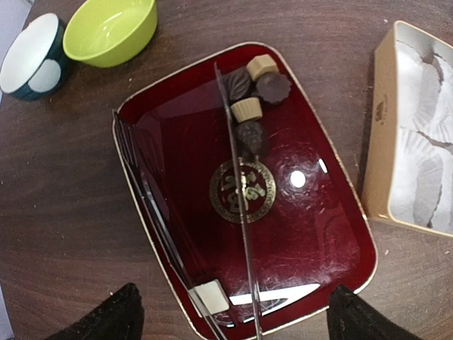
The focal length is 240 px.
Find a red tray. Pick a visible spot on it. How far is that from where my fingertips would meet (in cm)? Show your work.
Where the fingertips would meet: pixel (235, 300), depth ≈ 9.3 cm
Red tray: pixel (312, 239), depth ≈ 18.9 cm
Ahead = object depth - fingertip depth = 18.9 - 9.3 = 9.6 cm
Right of the fingertips ≈ 6.6 cm
Down from the fingertips ≈ 0.0 cm
Straight-line distance = sqrt(ahead^2 + right^2 + down^2) = sqrt(9.6^2 + 6.6^2 + 0.0^2) = 11.6 cm
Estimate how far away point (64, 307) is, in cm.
20.4
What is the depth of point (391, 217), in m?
0.14
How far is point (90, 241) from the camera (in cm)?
21.0
